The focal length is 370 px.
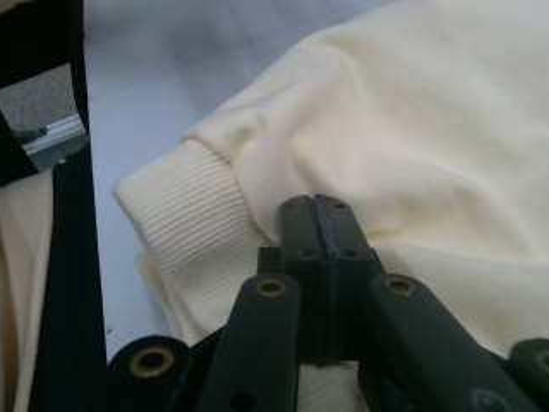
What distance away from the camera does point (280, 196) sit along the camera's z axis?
4.49 inches

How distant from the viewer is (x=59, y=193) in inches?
10.88

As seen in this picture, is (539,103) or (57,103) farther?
(57,103)

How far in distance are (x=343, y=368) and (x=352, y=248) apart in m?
0.028

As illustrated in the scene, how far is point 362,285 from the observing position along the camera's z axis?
0.079 meters

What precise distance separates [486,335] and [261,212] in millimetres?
71

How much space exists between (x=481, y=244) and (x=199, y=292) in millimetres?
96

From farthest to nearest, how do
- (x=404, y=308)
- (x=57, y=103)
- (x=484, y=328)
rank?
1. (x=57, y=103)
2. (x=484, y=328)
3. (x=404, y=308)

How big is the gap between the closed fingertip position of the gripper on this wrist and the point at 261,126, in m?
0.034

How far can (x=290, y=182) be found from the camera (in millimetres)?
119

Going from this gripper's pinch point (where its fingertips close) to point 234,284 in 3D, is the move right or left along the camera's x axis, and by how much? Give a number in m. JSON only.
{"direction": "left", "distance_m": 0.022}

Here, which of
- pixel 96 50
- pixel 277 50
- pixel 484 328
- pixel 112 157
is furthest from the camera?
pixel 96 50

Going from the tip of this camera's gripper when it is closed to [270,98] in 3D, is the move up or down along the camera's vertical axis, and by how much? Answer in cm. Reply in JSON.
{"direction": "up", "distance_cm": 4.3}

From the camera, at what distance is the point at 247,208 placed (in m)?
0.111

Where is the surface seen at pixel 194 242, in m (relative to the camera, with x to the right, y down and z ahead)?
(-0.023, 0.011, 0.107)

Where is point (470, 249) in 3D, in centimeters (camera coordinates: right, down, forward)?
(6.8, 1.5, 12.7)

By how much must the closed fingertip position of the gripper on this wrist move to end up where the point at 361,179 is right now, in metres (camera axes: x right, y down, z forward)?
(0.019, -0.015, 0.011)

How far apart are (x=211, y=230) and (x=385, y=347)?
0.061 m

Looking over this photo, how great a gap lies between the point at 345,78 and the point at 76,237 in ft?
0.661

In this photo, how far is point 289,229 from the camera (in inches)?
3.57

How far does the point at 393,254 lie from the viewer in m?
0.117

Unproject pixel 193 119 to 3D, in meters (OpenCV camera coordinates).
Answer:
(-0.046, -0.049, 0.210)

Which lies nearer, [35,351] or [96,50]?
[35,351]

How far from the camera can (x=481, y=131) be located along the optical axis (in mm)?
148

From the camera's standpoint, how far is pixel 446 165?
14.1 centimetres
